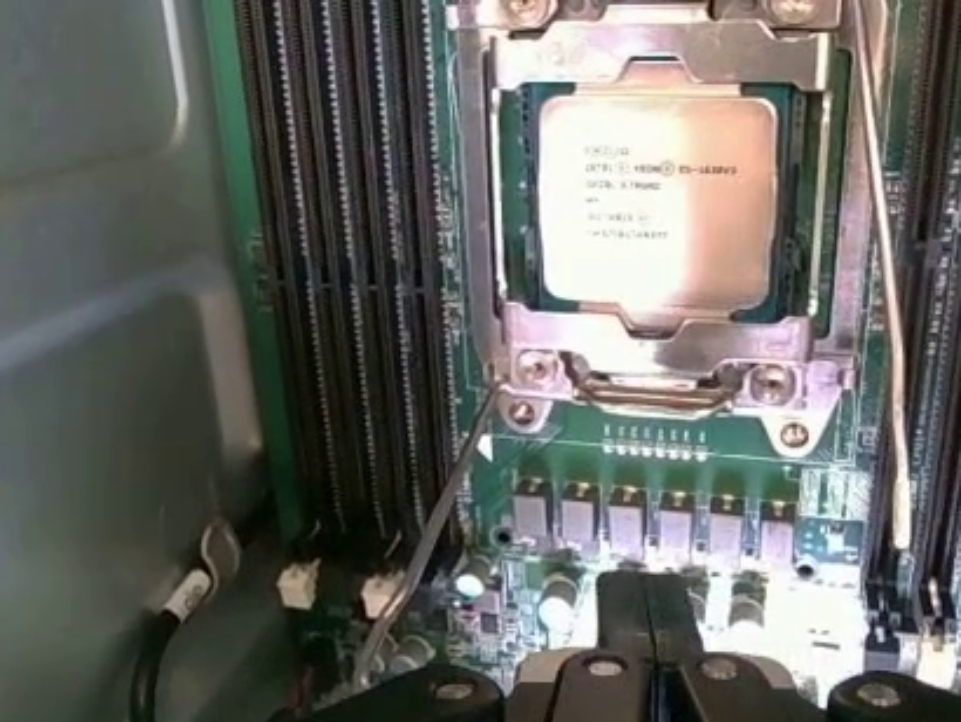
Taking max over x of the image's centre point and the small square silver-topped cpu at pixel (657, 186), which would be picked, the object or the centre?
the object
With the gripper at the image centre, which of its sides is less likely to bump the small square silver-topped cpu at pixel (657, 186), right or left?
left
